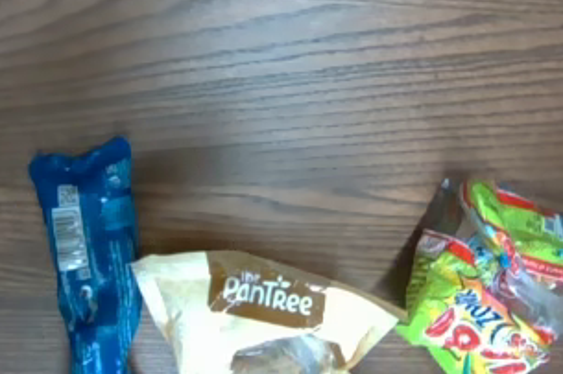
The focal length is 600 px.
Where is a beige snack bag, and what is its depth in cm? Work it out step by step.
Location: (272, 328)
Opposite edges: (167, 338), (381, 338)
Apparent size = 381 − 167 = 214 px
Real size ≈ 12.6 cm
Distance = focal length × real size ÷ apparent size = 600 × 12.6 ÷ 214 = 35.3 cm
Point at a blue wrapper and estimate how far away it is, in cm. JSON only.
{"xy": [83, 183], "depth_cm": 34.8}
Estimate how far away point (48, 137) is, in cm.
36.7
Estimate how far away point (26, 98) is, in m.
0.364
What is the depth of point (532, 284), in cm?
36.7
